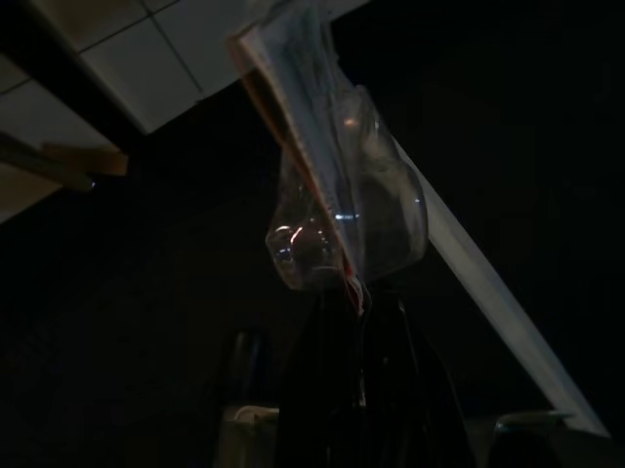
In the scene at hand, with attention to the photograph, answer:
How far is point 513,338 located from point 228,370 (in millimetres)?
479

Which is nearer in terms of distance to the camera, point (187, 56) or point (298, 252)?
point (298, 252)

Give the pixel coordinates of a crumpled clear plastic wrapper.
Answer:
(342, 214)

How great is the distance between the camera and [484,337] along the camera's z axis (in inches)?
26.28

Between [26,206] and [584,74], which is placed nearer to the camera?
[26,206]

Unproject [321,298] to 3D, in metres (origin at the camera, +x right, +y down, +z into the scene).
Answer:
(0.001, 0.015, 0.089)

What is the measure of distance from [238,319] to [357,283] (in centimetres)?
56.9

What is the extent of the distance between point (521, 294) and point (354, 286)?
0.70 metres

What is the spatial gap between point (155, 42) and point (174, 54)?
0.04 metres

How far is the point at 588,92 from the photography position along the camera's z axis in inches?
31.65

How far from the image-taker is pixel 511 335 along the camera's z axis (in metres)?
0.67

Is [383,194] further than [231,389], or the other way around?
[231,389]

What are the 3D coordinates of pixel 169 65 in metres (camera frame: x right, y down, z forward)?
(-0.251, -0.284, 0.672)

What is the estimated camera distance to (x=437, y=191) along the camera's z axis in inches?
27.57

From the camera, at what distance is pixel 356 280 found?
0.09 metres

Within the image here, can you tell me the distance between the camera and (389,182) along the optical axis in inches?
4.31

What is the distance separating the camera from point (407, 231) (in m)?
0.11

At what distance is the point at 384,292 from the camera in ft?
0.30
